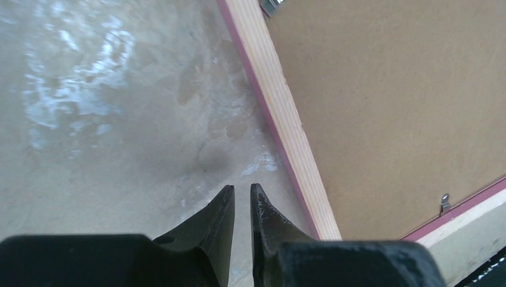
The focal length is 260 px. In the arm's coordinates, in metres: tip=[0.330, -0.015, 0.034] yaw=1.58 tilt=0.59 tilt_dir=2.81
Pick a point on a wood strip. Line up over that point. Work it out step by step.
Wood strip: pixel (262, 49)
Spot straight below the gripper: (237, 174)
Error right in the picture ≈ 0.014 m
Error up in the picture ≈ 0.078 m
Picture right, in the arm's axes = (cos(yaw), sin(yaw)) = (cos(1.58), sin(1.58)) = (-0.009, 1.000)
Picture up, in the arm's axes = (-sin(yaw), cos(yaw)) = (-1.000, -0.009)
Move = error right × picture right + error up × picture up = 0.014 × (-0.009, 1.000) + 0.078 × (-1.000, -0.009) = (-0.078, 0.013) m
Target = tip + move = (0.330, -0.015) + (-0.078, 0.013) = (0.252, -0.002) m
Distance to move = √((-0.078)² + 0.013²) = 0.079 m
Lined up before the move (within 0.02 m)? 0.079 ≥ 0.02, so no
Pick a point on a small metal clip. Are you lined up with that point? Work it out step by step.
Small metal clip: pixel (445, 204)
Spot straight below the gripper: (237, 174)
Error right in the picture ≈ 0.196 m
Error up in the picture ≈ -0.050 m
Picture right, in the arm's axes = (cos(yaw), sin(yaw)) = (cos(1.58), sin(1.58)) = (-0.009, 1.000)
Picture up, in the arm's axes = (-sin(yaw), cos(yaw)) = (-1.000, -0.009)
Move = error right × picture right + error up × picture up = 0.196 × (-0.009, 1.000) + (-0.050) × (-1.000, -0.009) = (0.048, 0.196) m
Target = tip + move = (0.330, -0.015) + (0.048, 0.196) = (0.378, 0.181) m
Distance to move = √(0.048² + 0.196²) = 0.202 m
Lined up (within 0.02 m)? 0.202 ≥ 0.02, so no
